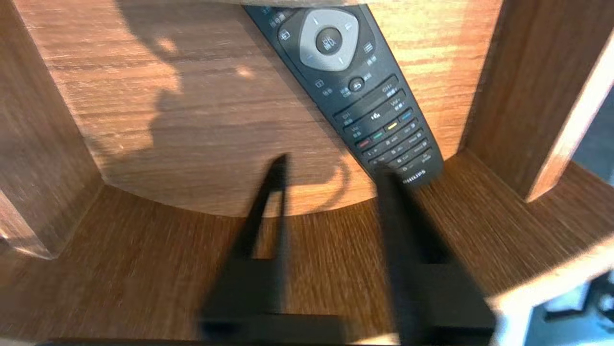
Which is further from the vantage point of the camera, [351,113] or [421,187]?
[421,187]

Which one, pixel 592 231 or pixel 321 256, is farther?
pixel 321 256

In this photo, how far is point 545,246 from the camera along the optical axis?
161mm

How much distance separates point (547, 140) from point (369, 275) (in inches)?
4.80

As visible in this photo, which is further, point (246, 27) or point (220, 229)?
point (220, 229)

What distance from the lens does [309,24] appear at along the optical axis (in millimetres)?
147

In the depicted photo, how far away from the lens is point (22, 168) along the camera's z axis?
13.8 cm

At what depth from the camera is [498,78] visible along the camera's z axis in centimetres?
18.7

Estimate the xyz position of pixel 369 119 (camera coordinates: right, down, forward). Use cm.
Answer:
(3.5, -3.2, 18.1)

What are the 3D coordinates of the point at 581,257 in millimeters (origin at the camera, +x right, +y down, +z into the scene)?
(130, 40, 149)

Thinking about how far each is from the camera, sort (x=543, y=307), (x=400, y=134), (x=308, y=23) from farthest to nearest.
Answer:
1. (x=543, y=307)
2. (x=400, y=134)
3. (x=308, y=23)

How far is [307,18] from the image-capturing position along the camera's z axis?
14.5cm

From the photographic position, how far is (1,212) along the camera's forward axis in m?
0.132

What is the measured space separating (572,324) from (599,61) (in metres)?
0.343

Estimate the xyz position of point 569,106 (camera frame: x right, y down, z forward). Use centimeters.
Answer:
(12.2, -3.2, 14.6)

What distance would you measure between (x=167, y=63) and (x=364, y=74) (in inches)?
4.14

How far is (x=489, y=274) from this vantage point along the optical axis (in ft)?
0.553

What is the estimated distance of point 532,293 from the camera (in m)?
0.158

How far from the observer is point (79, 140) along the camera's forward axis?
179 millimetres

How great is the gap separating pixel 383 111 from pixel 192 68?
10.9 cm

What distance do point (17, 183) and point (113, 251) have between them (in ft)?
0.189

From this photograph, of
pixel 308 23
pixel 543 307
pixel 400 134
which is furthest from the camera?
pixel 543 307

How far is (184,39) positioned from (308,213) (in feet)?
0.470
